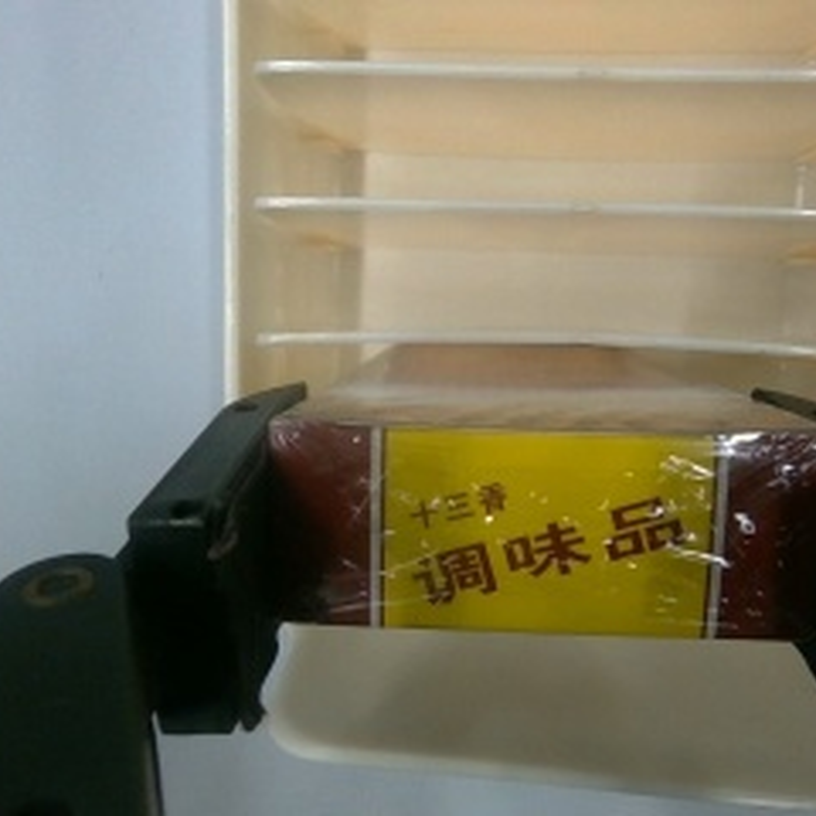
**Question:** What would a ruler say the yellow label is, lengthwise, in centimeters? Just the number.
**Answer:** 3.1

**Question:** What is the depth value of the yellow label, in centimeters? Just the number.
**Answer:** 6.7

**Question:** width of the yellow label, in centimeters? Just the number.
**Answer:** 1.9

